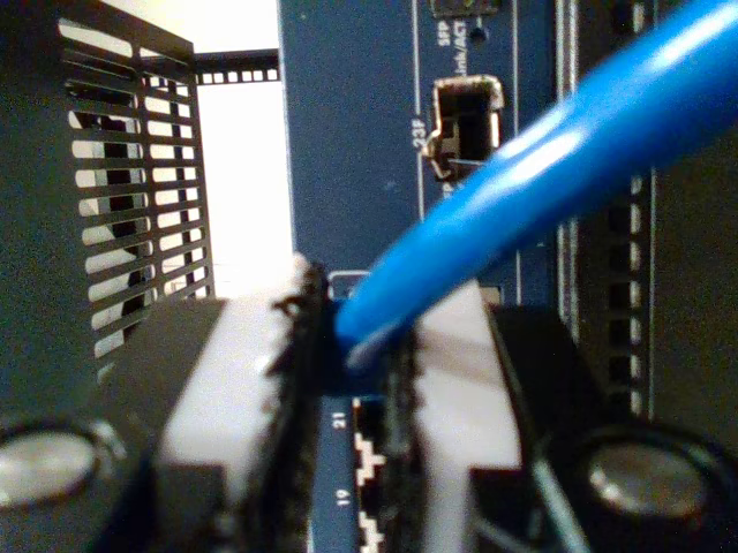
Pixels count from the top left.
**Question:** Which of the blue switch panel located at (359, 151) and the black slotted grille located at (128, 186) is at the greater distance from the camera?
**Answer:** the black slotted grille

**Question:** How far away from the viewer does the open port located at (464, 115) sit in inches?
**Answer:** ~4.7in

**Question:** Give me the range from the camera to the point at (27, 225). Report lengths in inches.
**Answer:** ~12.3in

